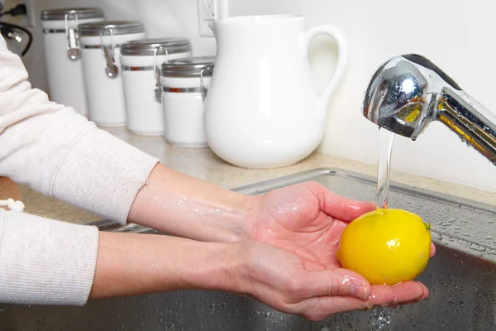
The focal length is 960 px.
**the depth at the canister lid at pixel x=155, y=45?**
1517 mm

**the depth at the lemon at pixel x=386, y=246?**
995 mm

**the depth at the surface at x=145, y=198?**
1104 mm

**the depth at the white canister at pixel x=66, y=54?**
1744 mm

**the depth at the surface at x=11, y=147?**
1099 mm

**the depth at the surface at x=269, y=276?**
951 mm

